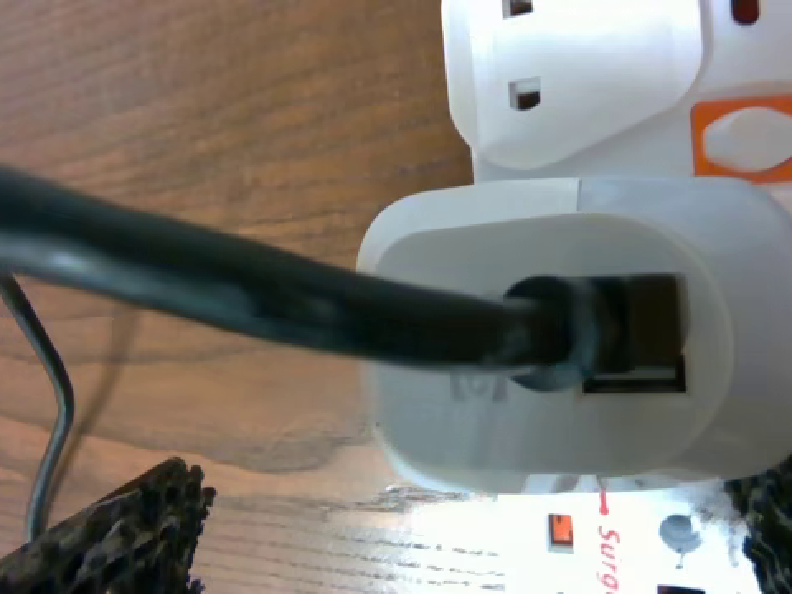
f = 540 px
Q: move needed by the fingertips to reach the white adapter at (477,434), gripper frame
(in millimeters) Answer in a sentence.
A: The fingertips will meet the white adapter at (477,434) after a gripper-frame move of 5 mm to the right, 19 mm up and 8 mm back.
